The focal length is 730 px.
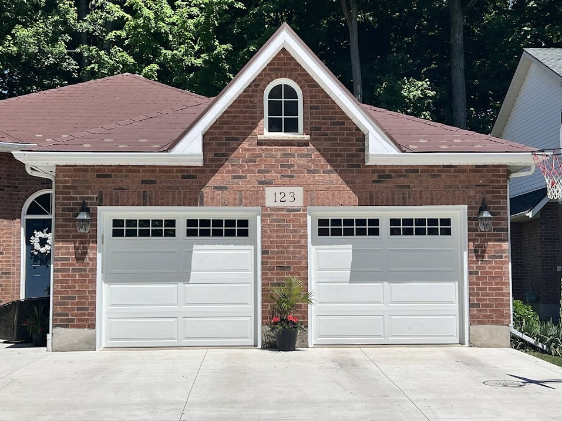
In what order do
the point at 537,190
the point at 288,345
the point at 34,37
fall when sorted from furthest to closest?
1. the point at 34,37
2. the point at 537,190
3. the point at 288,345

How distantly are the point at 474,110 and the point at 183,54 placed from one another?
15.2 meters

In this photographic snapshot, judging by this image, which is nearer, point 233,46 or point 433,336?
point 433,336

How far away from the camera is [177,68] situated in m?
29.1

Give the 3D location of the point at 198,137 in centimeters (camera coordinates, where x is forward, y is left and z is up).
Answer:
(1281, 145, 128)

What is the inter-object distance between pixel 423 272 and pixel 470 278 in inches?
34.0

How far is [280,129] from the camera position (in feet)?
43.9

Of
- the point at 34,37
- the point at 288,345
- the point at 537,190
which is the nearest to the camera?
the point at 288,345

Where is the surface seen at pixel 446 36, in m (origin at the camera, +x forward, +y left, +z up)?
(36.20, -8.17, 8.64)

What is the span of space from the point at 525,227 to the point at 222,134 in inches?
522

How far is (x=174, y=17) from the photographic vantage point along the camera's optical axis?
96.0 feet

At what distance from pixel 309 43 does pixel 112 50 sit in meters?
9.09

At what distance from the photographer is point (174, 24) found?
29754mm

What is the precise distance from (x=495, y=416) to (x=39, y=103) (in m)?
15.4

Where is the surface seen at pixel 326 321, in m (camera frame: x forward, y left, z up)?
(13.41, -0.84, -2.03)

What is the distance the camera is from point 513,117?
27005 millimetres

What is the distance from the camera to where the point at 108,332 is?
13199 millimetres

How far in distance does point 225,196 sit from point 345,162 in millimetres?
2249

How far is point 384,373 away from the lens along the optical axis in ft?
34.8

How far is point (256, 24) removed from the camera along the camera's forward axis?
3085 centimetres

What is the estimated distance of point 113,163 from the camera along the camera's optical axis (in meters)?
12.9

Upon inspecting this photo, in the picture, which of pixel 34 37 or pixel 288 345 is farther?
pixel 34 37

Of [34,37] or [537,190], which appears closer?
[537,190]
